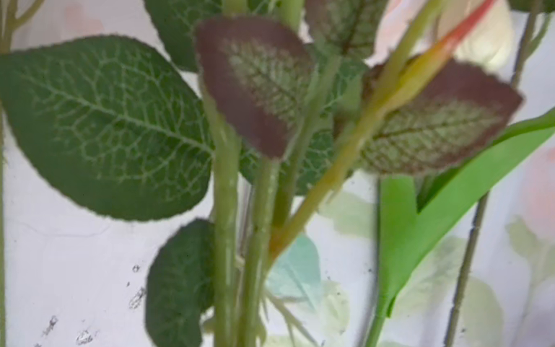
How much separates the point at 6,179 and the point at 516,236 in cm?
25.2

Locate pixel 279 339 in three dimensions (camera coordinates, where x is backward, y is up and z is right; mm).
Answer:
(-226, -68, 0)

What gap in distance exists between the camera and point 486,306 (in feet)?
0.90

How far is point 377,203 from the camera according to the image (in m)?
0.24

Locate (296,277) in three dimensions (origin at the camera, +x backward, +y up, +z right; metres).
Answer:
(-0.226, -0.043, 0.007)

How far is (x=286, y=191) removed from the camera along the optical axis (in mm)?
94

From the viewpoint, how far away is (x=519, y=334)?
28.4 cm

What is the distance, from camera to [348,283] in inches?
9.36

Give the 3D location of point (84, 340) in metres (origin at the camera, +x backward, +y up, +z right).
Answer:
(-0.192, -0.061, -0.077)

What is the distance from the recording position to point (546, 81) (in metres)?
0.28

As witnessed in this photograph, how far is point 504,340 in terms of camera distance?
279mm

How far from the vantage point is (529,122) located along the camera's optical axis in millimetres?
235

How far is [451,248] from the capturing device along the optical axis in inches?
10.24
